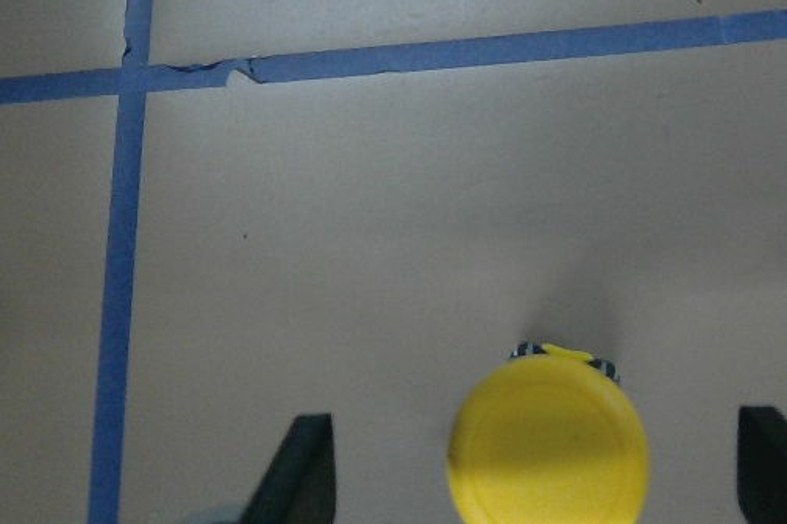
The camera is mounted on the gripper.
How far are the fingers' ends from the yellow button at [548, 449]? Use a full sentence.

The distance separating the yellow button at [548, 449] from the fingertips is 1.0in.

